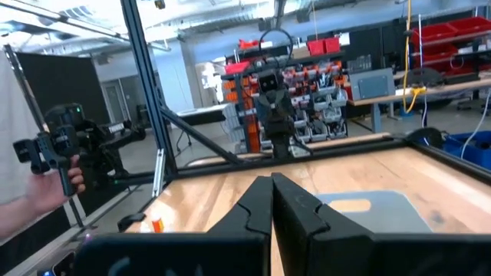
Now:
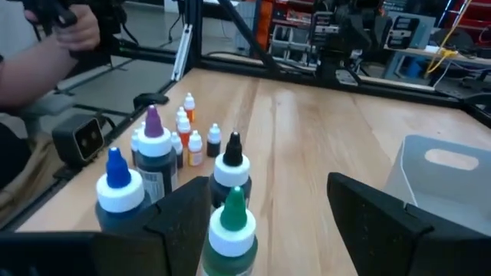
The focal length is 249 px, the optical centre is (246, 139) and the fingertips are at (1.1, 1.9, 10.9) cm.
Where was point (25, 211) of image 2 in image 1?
out of view
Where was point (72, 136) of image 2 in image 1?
[51, 270]
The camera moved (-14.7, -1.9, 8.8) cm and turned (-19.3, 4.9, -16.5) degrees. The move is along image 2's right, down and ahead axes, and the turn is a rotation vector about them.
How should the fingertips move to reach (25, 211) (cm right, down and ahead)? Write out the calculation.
In image 1: out of view, so can't triangulate
Depth ≈ 23.9 cm
Right of the camera ≈ -21.5 cm
Down from the camera ≈ 7.0 cm
Offset = (right, down, depth) − fingertips = (-21.5, 7.0, 23.9) − (1.1, 1.9, 10.9) = (-22.6, 5.1, 13.0) cm
Between the fingers? no
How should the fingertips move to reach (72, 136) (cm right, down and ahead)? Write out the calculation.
In image 1: (51, 270)
Lens distortion: small
Corrected for the turn = (51, 270) rotated by (19.3, -4.9, 16.5) degrees = (13, 122)
Disparity in x = 13 − 72 = -59 px
Pixels from centre = 13 − 246 = -233 px
Depth = (focal length × move right − pixels from centre × move ahead) / disparity = (249 × (-14.7) − (-233) × 8.8) / (-59) = (-3660.3 − (-2050.4)) / (-59) = -1609.9 / (-59) = 27.3 cm
Right of the camera ≈ -19.3 cm
Down from the camera ≈ -0.4 cm
Offset = (right, down, depth) − fingertips = (-19.3, -0.4, 27.3) − (1.1, 1.9, 10.9) = (-20.4, -2.3, 16.4) cm
Between the fingers? no
